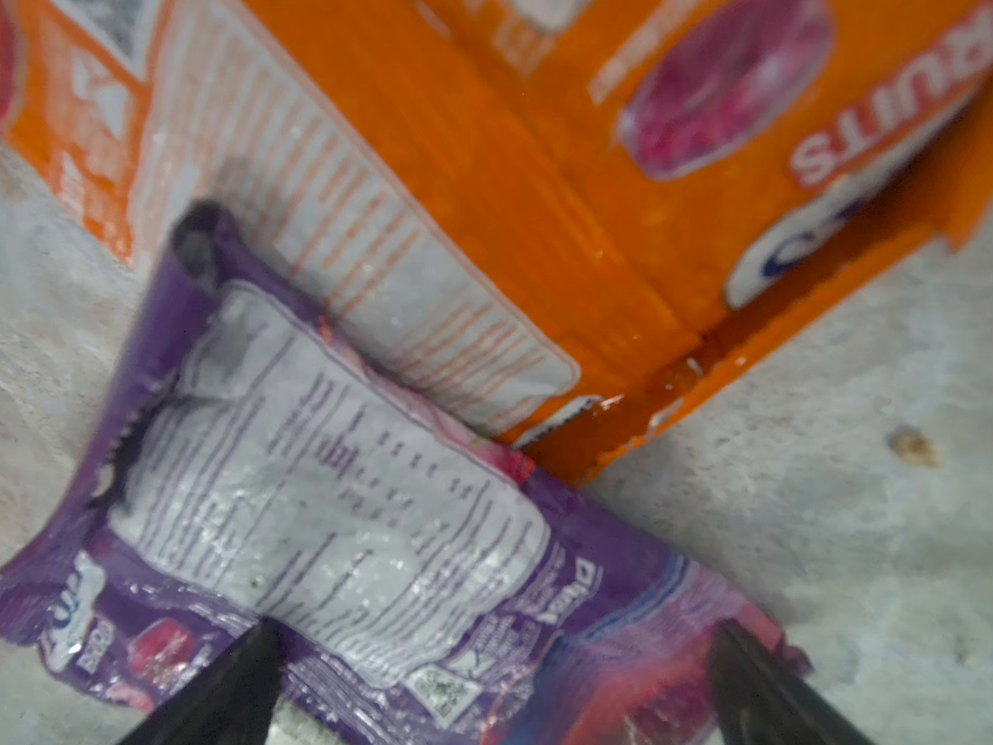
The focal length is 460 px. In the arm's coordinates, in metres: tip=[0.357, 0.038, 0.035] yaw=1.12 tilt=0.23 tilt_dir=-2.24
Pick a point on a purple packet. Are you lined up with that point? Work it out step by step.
Purple packet: pixel (419, 566)
Going straight down, the gripper lands at: (511, 562)
Error right in the picture ≈ -0.010 m
Error up in the picture ≈ 0.028 m
Picture right, in the arm's axes = (cos(yaw), sin(yaw)) = (cos(1.12), sin(1.12)) = (0.436, 0.900)
Picture up, in the arm's axes = (-sin(yaw), cos(yaw)) = (-0.900, 0.436)
Move = error right × picture right + error up × picture up = -0.010 × (0.436, 0.900) + 0.028 × (-0.900, 0.436) = (-0.030, 0.003) m
New position = tip + move = (0.357, 0.038) + (-0.030, 0.003) = (0.327, 0.041) m
Length of the move = √((-0.030)² + 0.003²) = 0.030 m
Lined up (within 0.02 m)? 0.030 ≥ 0.02, so no
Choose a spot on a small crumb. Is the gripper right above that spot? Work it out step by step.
Small crumb: pixel (911, 446)
Going straight down, the gripper lands at: (511, 562)
Error right in the picture ≈ 0.073 m
Error up in the picture ≈ 0.042 m
Picture right, in the arm's axes = (cos(yaw), sin(yaw)) = (cos(1.12), sin(1.12)) = (0.436, 0.900)
Picture up, in the arm's axes = (-sin(yaw), cos(yaw)) = (-0.900, 0.436)
Move = error right × picture right + error up × picture up = 0.073 × (0.436, 0.900) + 0.042 × (-0.900, 0.436) = (-0.006, 0.084) m
New position = tip + move = (0.357, 0.038) + (-0.006, 0.084) = (0.351, 0.122) m
Length of the move = √((-0.006)² + 0.084²) = 0.084 m
Lined up (within 0.02 m)? 0.084 ≥ 0.02, so no
